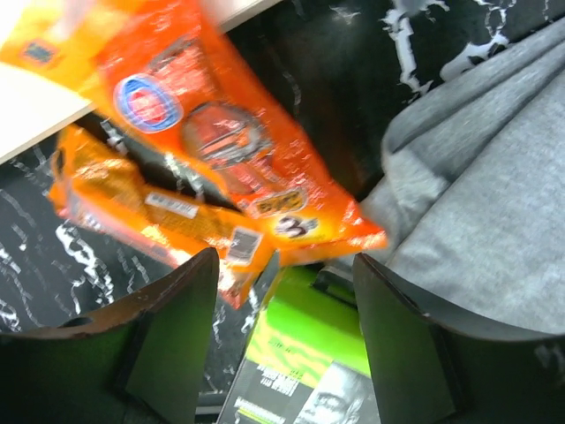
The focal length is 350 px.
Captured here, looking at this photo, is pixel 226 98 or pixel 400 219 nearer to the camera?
pixel 226 98

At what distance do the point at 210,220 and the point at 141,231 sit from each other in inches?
1.78

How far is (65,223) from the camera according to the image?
28.3 cm

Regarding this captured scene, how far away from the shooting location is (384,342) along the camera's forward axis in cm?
10.1

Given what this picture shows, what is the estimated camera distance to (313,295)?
204 mm

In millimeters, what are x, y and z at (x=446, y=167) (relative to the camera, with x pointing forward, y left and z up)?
(179, -83, 25)

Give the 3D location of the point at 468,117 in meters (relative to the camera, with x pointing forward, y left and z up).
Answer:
(0.163, -0.087, 0.047)

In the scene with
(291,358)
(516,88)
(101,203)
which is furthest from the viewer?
(101,203)

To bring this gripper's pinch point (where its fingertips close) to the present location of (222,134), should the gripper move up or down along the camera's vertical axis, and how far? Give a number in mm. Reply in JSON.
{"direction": "up", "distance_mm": 54}

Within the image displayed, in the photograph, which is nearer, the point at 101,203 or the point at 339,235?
the point at 339,235

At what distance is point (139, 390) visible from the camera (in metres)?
0.074

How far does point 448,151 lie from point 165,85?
0.137 m

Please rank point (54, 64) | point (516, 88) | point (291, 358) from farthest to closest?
1. point (291, 358)
2. point (516, 88)
3. point (54, 64)

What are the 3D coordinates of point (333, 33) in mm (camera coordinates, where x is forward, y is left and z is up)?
(174, -24, 93)

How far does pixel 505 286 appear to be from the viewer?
18.3cm

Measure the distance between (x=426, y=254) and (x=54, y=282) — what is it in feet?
1.066

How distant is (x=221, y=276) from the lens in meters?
0.233

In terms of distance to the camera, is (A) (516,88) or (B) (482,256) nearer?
(A) (516,88)

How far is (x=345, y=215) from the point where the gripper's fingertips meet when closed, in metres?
0.051

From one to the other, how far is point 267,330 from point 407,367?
0.130 metres

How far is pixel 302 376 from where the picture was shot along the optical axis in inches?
8.31

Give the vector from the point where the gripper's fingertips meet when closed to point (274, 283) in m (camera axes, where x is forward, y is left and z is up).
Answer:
(0.066, 0.005, -0.022)

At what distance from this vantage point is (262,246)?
0.231 metres

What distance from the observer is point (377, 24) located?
0.168 m

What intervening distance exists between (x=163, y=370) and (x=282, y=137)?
0.328 feet

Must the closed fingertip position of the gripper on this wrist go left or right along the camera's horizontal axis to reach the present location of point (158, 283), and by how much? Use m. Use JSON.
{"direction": "left", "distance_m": 0.037}

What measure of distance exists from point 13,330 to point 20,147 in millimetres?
297
